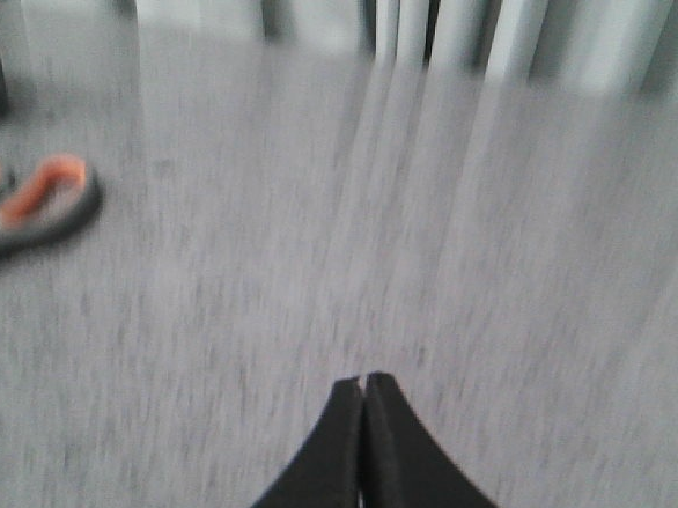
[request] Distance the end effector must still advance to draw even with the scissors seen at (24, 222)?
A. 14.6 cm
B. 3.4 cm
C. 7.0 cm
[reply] A. 14.6 cm
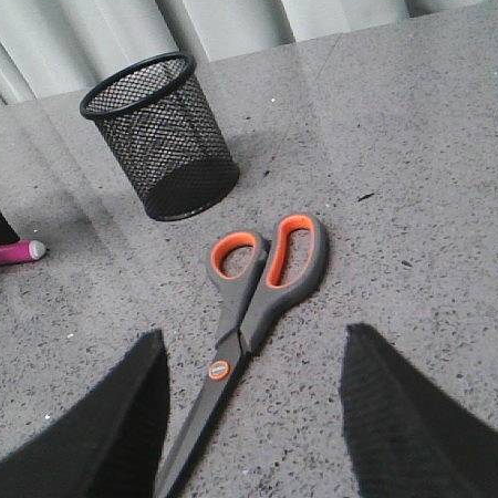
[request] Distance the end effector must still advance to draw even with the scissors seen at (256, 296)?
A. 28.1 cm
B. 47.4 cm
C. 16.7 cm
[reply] C. 16.7 cm
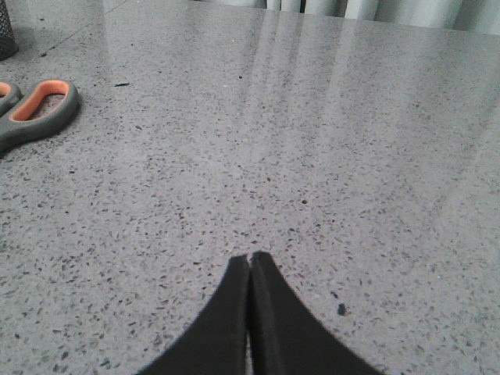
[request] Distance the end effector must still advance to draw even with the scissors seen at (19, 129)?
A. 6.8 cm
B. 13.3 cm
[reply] B. 13.3 cm
